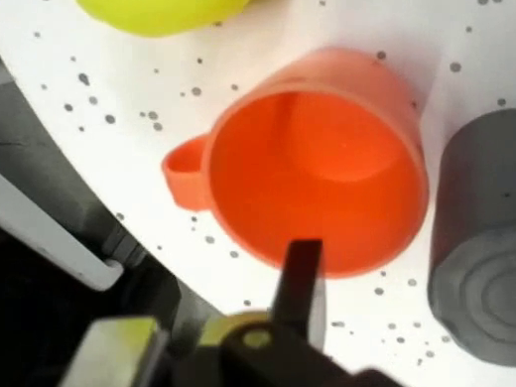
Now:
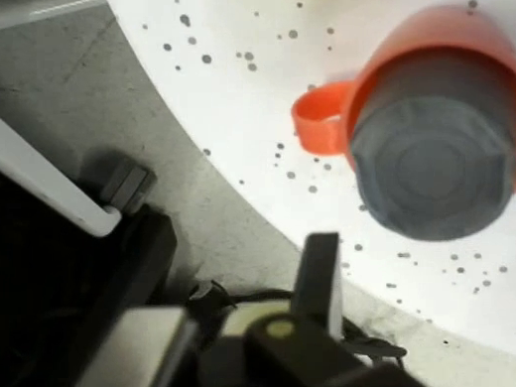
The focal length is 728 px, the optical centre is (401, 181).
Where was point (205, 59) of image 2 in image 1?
[109, 119]
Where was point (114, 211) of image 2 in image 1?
[116, 265]
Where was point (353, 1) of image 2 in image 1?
[255, 56]
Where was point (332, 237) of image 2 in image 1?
moved
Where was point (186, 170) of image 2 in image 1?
hidden
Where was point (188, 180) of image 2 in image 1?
hidden
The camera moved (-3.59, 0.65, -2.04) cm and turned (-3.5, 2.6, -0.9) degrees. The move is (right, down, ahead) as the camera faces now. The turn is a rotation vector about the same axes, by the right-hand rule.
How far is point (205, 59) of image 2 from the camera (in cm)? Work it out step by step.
Same point in image 1: (109, 119)
Lens distortion: small
Corrected for the turn = (109, 119) rotated by (3.5, -2.6, 0.9) degrees = (69, 67)
Parallax in x = 69 - 205 = -136 px
Pixels from centre = 69 - 401 = -332 px
Depth = (focal length * move right - pixels from centre * move ahead) / parallax = (728 * (-3.59) - (-332) * (-2.04)) / (-136) = (-2613.52 - 677.28) / (-136) = -3290.8 / (-136) = 24.2 cm
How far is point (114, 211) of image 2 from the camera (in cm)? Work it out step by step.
Same point in image 1: (116, 265)
Lens distortion: small
Corrected for the turn = (116, 265) rotated by (3.5, -2.6, 0.9) degrees = (78, 217)
Parallax in x = 78 - 114 = -36 px
Pixels from centre = 78 - 401 = -323 px
Depth = (focal length * move right - pixels from centre * move ahead) / parallax = (728 * (-3.59) - (-323) * (-2.04)) / (-36) = (-2613.52 - 658.92) / (-36) = -3272.44 / (-36) = 90.9 cm
